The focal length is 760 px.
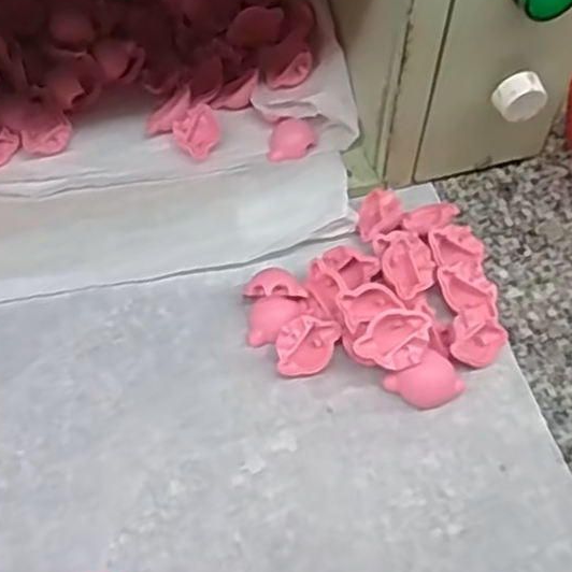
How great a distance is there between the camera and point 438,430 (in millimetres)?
392

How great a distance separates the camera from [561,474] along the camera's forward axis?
1.254 ft

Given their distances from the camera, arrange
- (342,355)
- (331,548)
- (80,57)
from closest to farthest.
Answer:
(331,548) < (342,355) < (80,57)

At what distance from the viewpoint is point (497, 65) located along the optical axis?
41.4cm

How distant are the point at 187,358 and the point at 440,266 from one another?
14.7 centimetres

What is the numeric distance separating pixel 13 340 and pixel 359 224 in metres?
0.208

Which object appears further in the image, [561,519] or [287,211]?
[287,211]

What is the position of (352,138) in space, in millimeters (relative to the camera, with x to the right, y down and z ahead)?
(40, -90, 464)

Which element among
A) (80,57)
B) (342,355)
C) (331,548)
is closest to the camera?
(331,548)

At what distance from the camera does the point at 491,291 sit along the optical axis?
423 mm

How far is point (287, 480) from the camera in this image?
374 millimetres

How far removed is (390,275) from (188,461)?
0.144m

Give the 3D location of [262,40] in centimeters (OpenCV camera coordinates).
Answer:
(-1.6, -16.4, 49.6)

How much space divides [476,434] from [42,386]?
22.3cm

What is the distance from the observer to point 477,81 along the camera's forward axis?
41.9cm

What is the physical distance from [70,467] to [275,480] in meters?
0.101

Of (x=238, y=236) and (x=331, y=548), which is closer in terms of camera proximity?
(x=331, y=548)

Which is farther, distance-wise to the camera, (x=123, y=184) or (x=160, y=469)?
(x=123, y=184)

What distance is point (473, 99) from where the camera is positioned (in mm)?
428

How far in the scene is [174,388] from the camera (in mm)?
395

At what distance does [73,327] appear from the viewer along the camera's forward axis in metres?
0.414

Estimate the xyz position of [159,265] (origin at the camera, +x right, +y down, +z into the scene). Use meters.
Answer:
(-0.072, -0.012, 0.429)

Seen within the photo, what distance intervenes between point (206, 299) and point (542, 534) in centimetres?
20.1
